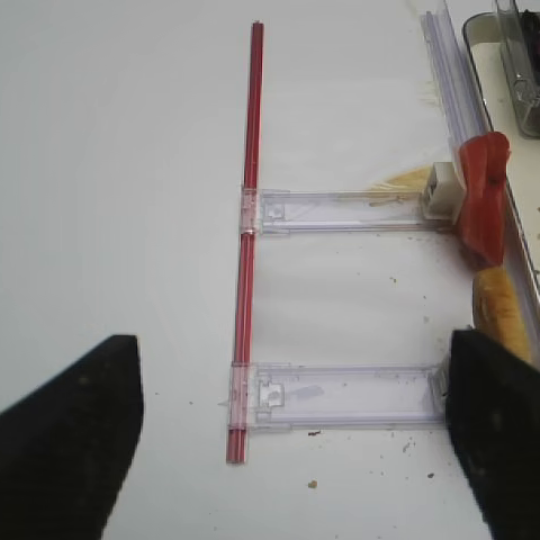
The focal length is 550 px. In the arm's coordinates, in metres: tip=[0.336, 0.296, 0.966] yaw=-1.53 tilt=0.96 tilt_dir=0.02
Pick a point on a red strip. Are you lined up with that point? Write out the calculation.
Red strip: at (246, 248)
Going straight down, the gripper lands at: (282, 514)
Gap right in the image ~ -0.025 m
Gap up in the image ~ 0.171 m
Image right, in the arm's axes = (cos(yaw), sin(yaw)) = (cos(-1.53), sin(-1.53)) = (0.041, -0.999)
Image up, in the arm's axes = (-sin(yaw), cos(yaw)) = (0.999, 0.041)
Move = gap right * image right + gap up * image up = -0.025 * (0.041, -0.999) + 0.171 * (0.999, 0.041) = (0.170, 0.032) m
New position = tip + move = (0.336, 0.296) + (0.170, 0.032) = (0.506, 0.328) m
Length of the move = sqrt(0.170**2 + 0.032**2) = 0.173 m
Lined up (within 0.02 m)? 0.173 >= 0.02, so no
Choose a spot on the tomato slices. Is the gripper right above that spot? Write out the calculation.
Tomato slices: at (483, 198)
Going straight down, the gripper lands at: (282, 514)
Gap right in the image ~ 0.124 m
Gap up in the image ~ 0.168 m
Image right, in the arm's axes = (cos(yaw), sin(yaw)) = (cos(-1.53), sin(-1.53)) = (0.041, -0.999)
Image up, in the arm's axes = (-sin(yaw), cos(yaw)) = (0.999, 0.041)
Move = gap right * image right + gap up * image up = 0.124 * (0.041, -0.999) + 0.168 * (0.999, 0.041) = (0.173, -0.117) m
New position = tip + move = (0.336, 0.296) + (0.173, -0.117) = (0.509, 0.179) m
Length of the move = sqrt(0.173**2 + (-0.117)**2) = 0.209 m
Lined up (within 0.02 m)? 0.209 >= 0.02, so no
